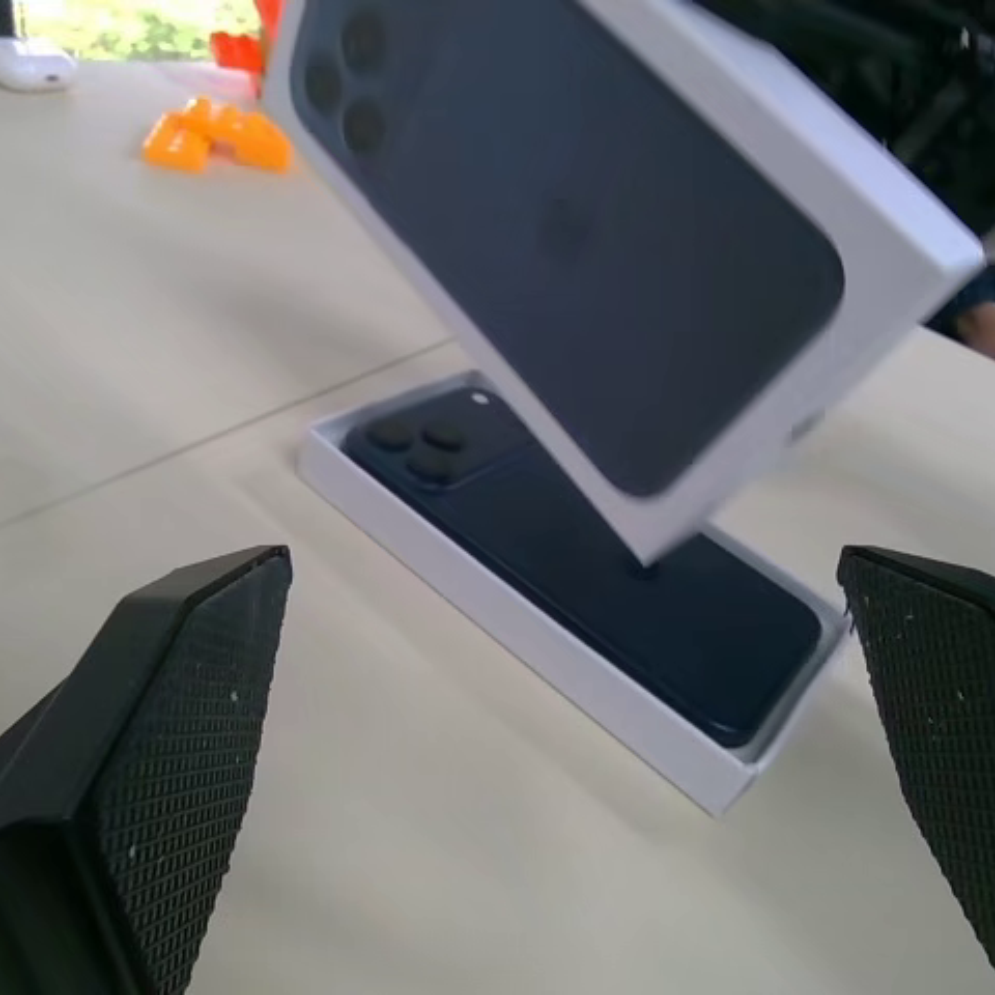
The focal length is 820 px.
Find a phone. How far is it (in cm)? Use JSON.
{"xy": [734, 651], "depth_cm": 24.7}
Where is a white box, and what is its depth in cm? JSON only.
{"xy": [712, 772], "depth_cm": 21.5}
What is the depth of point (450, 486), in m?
0.271
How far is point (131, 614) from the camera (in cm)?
7.5
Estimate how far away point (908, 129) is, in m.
0.146
